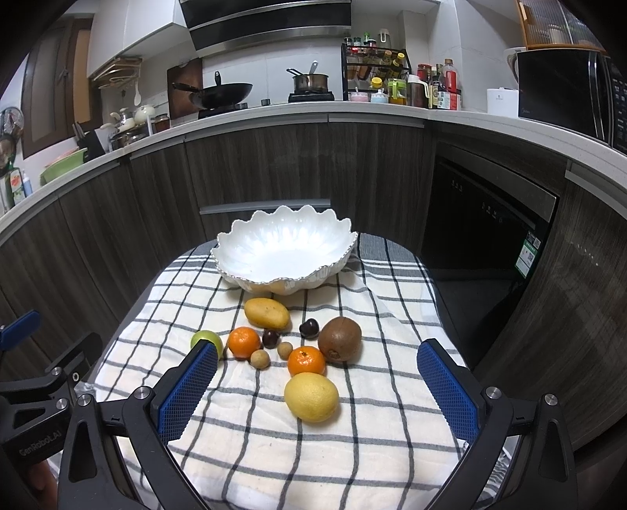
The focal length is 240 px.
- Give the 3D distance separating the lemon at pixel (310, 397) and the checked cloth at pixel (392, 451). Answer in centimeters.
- 11.5 centimeters
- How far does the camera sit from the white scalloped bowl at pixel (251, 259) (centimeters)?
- 50.9 centimeters
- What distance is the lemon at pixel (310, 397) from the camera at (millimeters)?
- 221 millimeters
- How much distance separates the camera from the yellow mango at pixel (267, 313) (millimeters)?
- 351 millimeters
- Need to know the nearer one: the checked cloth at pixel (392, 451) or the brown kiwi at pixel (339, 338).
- the checked cloth
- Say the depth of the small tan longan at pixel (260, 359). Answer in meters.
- 0.295 meters
